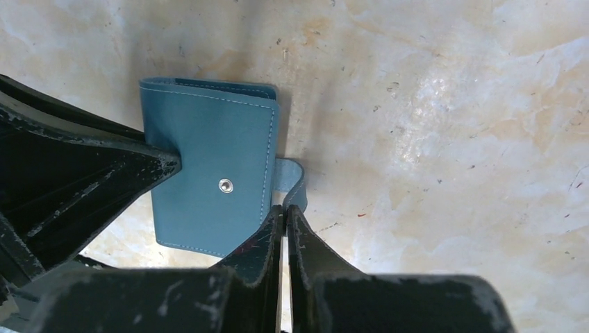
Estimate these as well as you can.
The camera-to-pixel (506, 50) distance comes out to 5 inches.
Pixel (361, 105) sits 6 inches from the camera.
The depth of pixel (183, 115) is 6 inches.
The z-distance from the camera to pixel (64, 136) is 4 inches.
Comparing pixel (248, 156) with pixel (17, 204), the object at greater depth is pixel (248, 156).
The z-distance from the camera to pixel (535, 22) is 5 inches.
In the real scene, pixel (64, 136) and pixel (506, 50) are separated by 7 inches, point to point.
